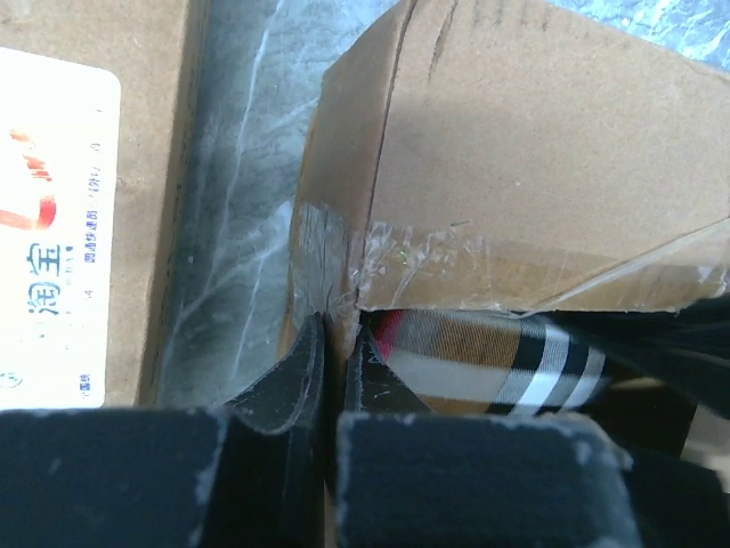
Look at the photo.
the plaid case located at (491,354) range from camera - 19.5 cm.
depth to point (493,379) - 20.1 cm.
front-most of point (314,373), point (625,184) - Point (314,373).
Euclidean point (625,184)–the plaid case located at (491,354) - 9.6 cm.
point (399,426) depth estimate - 3.3 cm.
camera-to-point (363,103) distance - 10.8 cm.
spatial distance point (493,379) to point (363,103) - 14.1 cm.
